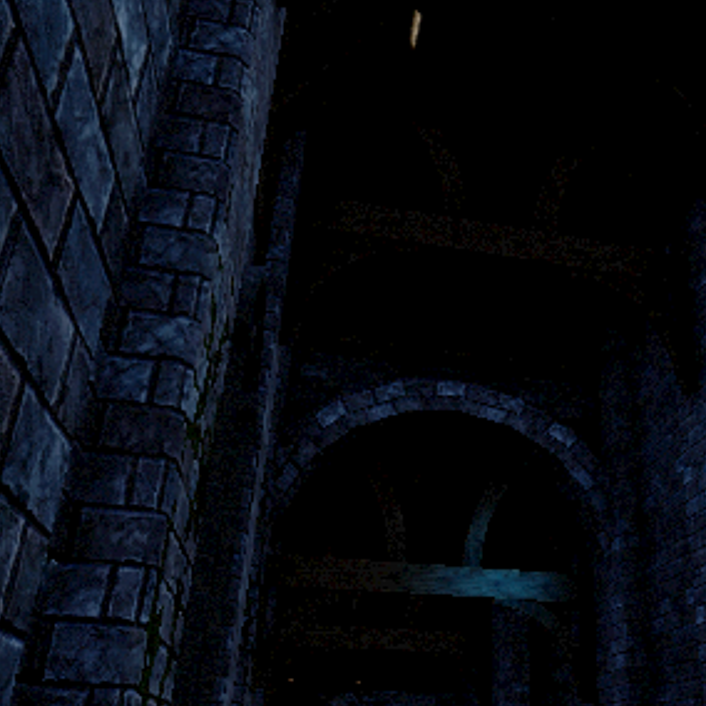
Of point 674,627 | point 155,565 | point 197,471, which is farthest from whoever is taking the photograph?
point 674,627

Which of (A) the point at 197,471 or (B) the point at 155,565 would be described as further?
(A) the point at 197,471

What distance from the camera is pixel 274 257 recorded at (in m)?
7.83

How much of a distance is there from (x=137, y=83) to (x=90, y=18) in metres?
0.36

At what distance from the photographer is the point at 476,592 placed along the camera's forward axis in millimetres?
10405

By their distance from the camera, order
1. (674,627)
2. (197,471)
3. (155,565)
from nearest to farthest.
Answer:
(155,565) → (197,471) → (674,627)

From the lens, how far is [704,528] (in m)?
7.51

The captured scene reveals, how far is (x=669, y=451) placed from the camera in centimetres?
921

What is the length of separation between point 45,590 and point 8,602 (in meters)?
1.27

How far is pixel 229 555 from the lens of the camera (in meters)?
5.67

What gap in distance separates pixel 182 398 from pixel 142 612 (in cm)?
76

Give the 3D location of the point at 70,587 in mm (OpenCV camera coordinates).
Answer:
(-861, 756, 2650)

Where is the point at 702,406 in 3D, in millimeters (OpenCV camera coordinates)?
(3731, 583, 7938)

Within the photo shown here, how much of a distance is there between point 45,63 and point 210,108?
2.29m

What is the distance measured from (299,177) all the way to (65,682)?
6668 millimetres

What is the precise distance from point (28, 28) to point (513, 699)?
15.6m

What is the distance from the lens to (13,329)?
134 centimetres

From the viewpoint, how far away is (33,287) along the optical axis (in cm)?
141

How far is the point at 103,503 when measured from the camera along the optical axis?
278 cm

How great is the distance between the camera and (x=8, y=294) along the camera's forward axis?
1309 mm

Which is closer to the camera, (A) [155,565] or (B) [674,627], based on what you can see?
(A) [155,565]

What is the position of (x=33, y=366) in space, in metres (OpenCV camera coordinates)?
(-0.51, 0.03, 1.44)
